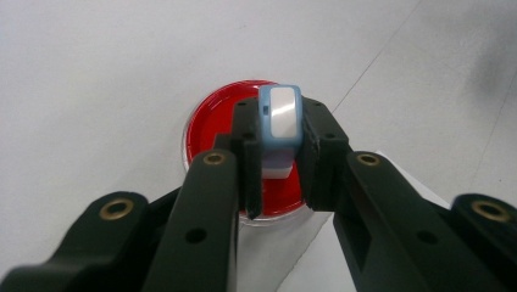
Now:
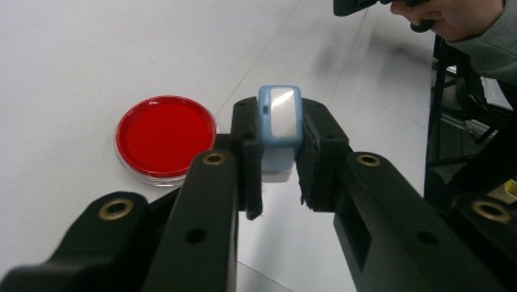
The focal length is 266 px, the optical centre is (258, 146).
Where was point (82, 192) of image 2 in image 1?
hidden
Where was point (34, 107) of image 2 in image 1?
[85, 68]
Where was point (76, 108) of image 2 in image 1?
[136, 78]
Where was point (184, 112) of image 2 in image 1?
hidden
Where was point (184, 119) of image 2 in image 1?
hidden
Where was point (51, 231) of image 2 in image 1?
hidden
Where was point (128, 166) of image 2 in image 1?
hidden
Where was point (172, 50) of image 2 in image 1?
[272, 12]
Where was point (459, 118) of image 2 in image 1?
out of view
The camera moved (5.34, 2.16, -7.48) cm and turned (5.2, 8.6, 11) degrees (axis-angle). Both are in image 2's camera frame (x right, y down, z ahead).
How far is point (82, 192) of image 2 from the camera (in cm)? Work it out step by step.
Same point in image 1: hidden, so can't triangulate
Depth ≈ 18.7 cm
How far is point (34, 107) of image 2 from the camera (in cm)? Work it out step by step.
Same point in image 1: (85, 68)
Lens distortion: small
Without the rotation = (85, 68) rotated by (-5.2, -8.6, -11) degrees = (14, 127)
Parallax in x = 14 − 34 = -20 px
Pixels from centre = 14 − 258 = -244 px
Depth = (focal length × move right − pixels from centre × move ahead) / parallax = (266 × 5.34 − (-244) × (-7.48)) / (-20) = (1420.44 − 1825.12) / (-20) = -404.68 / (-20) = 20.2 cm
